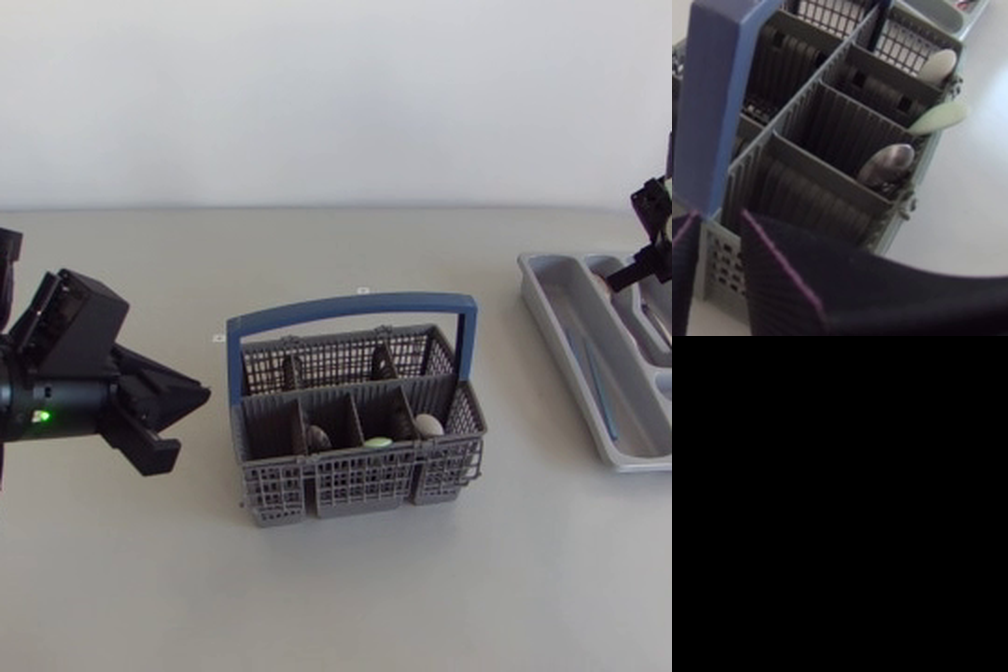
Q: Give the depth of point (949, 190) relative to the camera. Give it in cm.
A: The distance between the lens and point (949, 190) is 36.3 centimetres.
Q: Need to know the nearer one: the basket at (701, 91) or point (873, 72).
A: Comparing the basket at (701, 91) with point (873, 72), the nearer to the camera is the basket at (701, 91).
Q: Camera-to-point (734, 67) range in cm?
A: Judging by eye, point (734, 67) is 10.3 centimetres from the camera.
Q: What's the depth to point (1005, 6) in cm?
A: Point (1005, 6) lies at roughly 66.0 centimetres from the camera.
Q: Tell which is farther away: point (721, 86) or point (911, 230).
A: From the camera's viewpoint, the farther of point (721, 86) and point (911, 230) is point (911, 230).
Q: How far into the scene is point (898, 42), counting from the camera in cm?
A: The distance between the lens and point (898, 42) is 31.1 centimetres.
